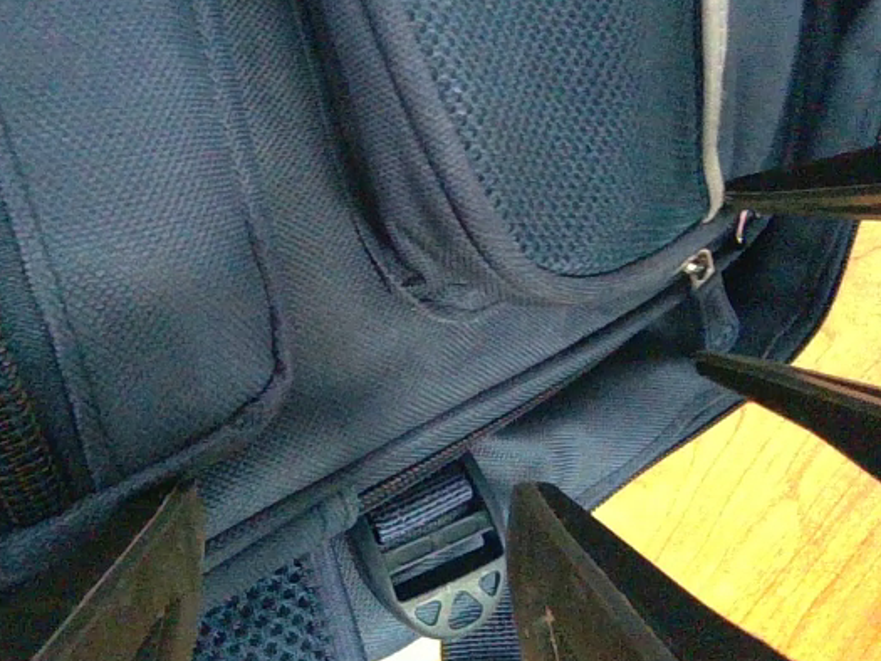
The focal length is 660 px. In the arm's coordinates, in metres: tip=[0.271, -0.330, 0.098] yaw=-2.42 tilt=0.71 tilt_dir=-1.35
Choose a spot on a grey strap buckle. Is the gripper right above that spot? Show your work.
Grey strap buckle: at (438, 552)
Where the gripper would land: (309, 503)
Error right in the image ≈ 0.036 m
Error up in the image ≈ -0.015 m
Image right, in the arm's axes = (cos(yaw), sin(yaw)) = (cos(-2.42), sin(-2.42)) = (-0.751, -0.661)
Image up, in the arm's axes = (-sin(yaw), cos(yaw)) = (0.661, -0.751)
Move = error right × image right + error up × image up = 0.036 × (-0.751, -0.661) + (-0.015) × (0.661, -0.751) = (-0.037, -0.013) m
New position = tip + move = (0.271, -0.330) + (-0.037, -0.013) = (0.234, -0.343) m
Distance to move = √((-0.037)² + (-0.013)²) = 0.039 m
Lined up (within 0.02 m)? 0.039 ≥ 0.02, so no
